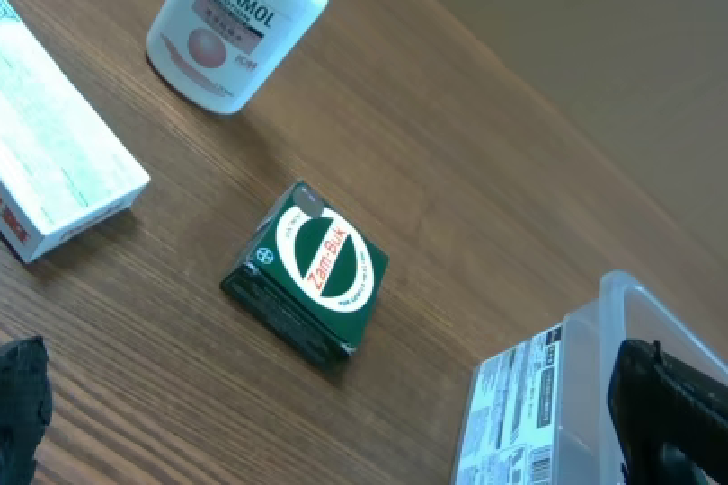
**Hey, how wide's the Hansaplast box at 306,277?**
Just about 6.4 cm.

**Need depth of the bottle from the camera.**
Maybe 26.0 cm.

**Give an estimate of the distance between the Hansaplast box at 306,277 and the bottle at 247,0.**
They're about 12.5 cm apart.

